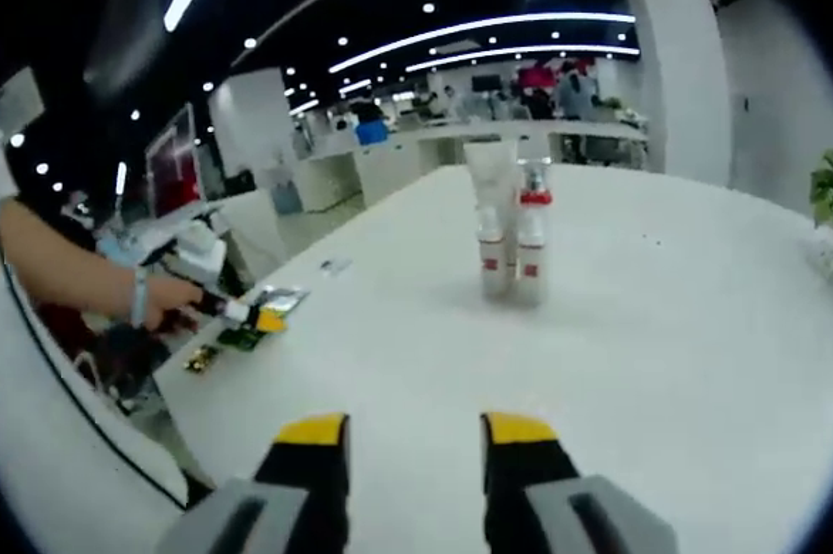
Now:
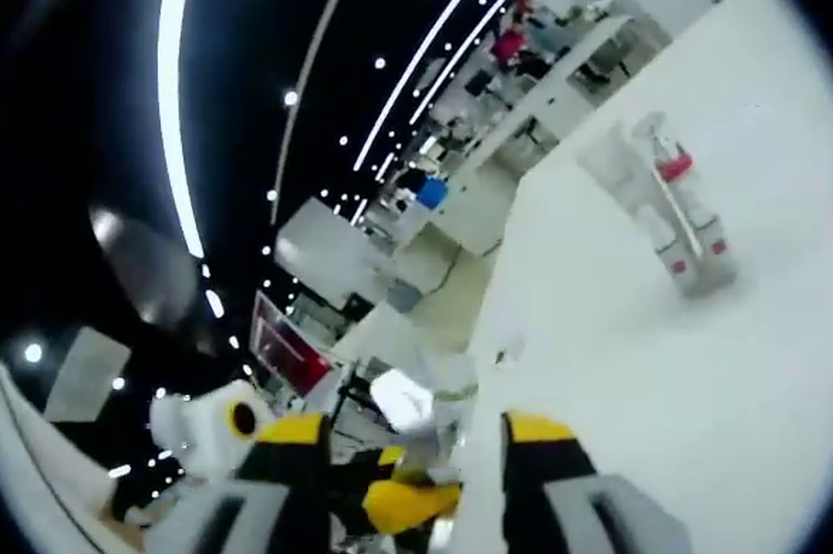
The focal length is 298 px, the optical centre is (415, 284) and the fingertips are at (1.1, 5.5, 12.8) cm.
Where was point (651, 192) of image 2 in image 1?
[503, 202]
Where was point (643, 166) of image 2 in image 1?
[507, 180]
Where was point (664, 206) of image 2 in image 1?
[505, 217]
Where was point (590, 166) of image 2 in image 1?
[471, 163]
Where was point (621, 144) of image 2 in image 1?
[505, 158]
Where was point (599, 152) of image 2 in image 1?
[485, 153]
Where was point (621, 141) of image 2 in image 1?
[506, 157]
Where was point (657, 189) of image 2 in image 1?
[510, 205]
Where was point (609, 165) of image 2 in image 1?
[485, 168]
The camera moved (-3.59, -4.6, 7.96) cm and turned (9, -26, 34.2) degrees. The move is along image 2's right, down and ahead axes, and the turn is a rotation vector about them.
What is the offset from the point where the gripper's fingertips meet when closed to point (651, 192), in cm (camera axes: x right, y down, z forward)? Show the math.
In image 1: (503, 202)
Lens distortion: too large to triangulate
Estimated depth: about 18.5 cm
Right of the camera: about 20.1 cm
Down from the camera: about -7.8 cm
From the fingertips = (right, down, depth) - fingertips = (20.1, -7.8, 18.5) - (1.1, 5.5, 12.8) = (19.0, -13.3, 5.7) cm
Would closing now pinch that exact spot? no
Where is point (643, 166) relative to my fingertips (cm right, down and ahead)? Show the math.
In image 1: (507, 180)
Lens distortion: too large to triangulate
Estimated depth: about 17.9 cm
Right of the camera: about 18.9 cm
Down from the camera: about -9.7 cm
From the fingertips = (right, down, depth) - fingertips = (18.9, -9.7, 17.9) - (1.1, 5.5, 12.8) = (17.8, -15.2, 5.1) cm
Would closing now pinch that exact spot? no
